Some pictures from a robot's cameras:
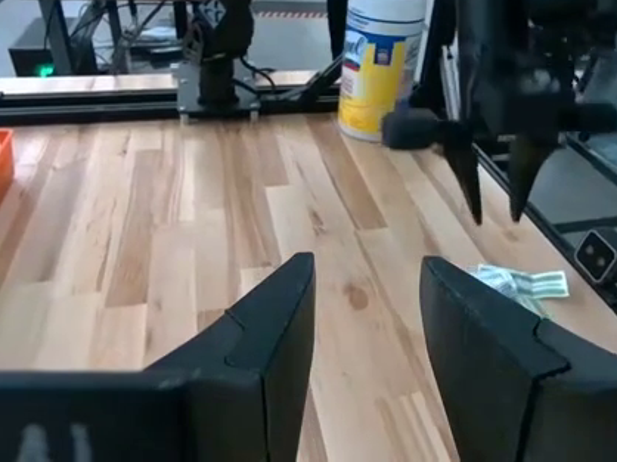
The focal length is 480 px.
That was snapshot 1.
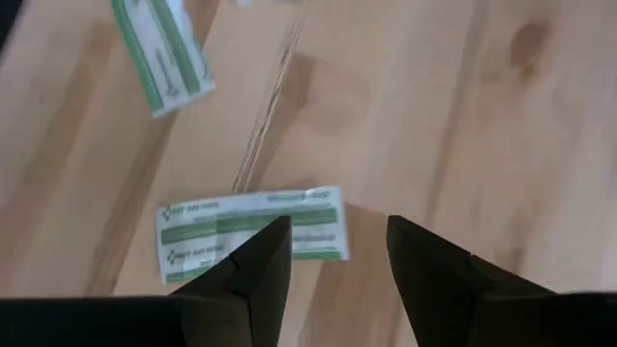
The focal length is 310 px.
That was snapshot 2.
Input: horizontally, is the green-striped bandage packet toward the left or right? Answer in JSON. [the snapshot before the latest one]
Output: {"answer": "right"}
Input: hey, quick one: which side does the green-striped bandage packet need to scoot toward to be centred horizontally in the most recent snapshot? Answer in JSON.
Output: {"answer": "right"}
